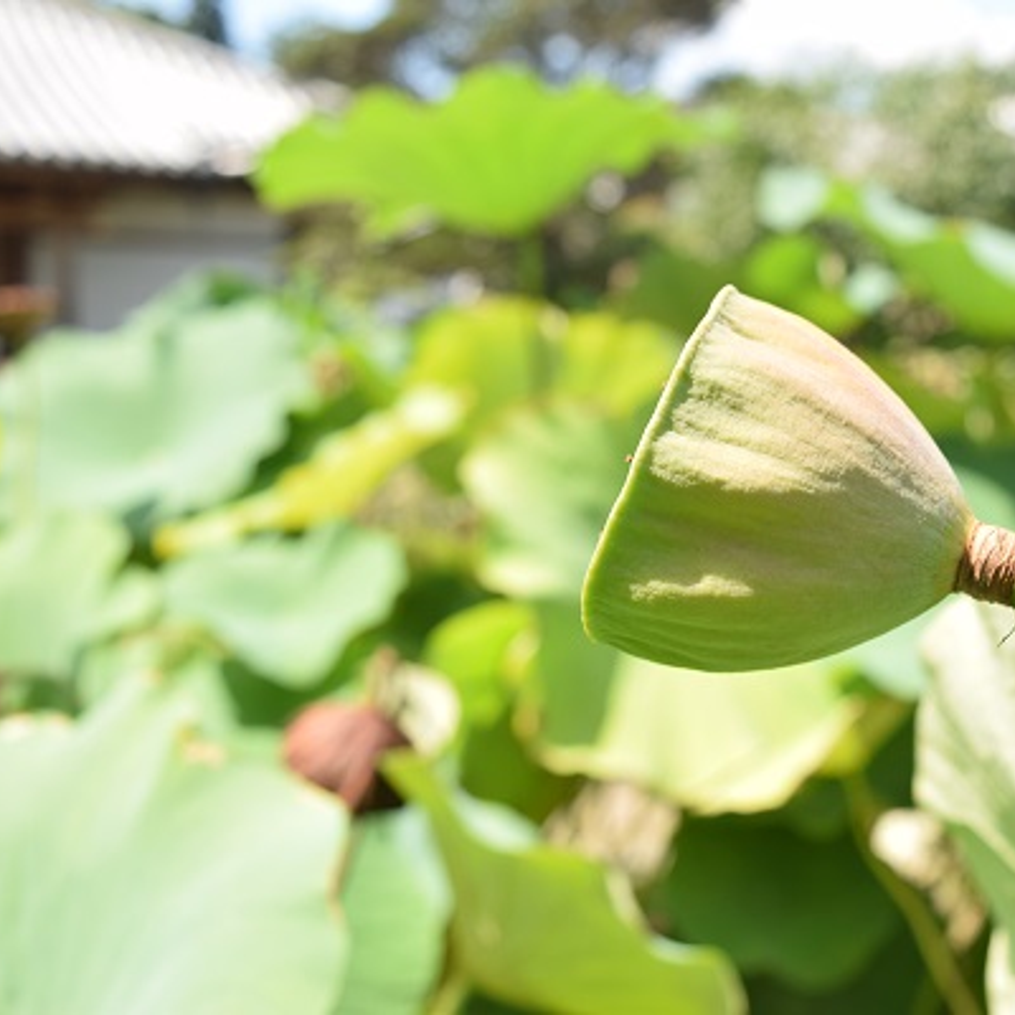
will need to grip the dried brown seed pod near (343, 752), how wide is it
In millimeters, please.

56 millimeters wide.

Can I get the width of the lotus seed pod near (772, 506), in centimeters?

The lotus seed pod near (772, 506): about 9.0 centimeters.

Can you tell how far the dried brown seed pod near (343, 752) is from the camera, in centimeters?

Maybe 106.6 centimeters.

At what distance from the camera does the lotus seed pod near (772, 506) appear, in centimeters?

Somewhere near 69.7 centimeters.

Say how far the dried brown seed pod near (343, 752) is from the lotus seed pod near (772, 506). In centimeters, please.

The distance is about 42.1 centimeters.

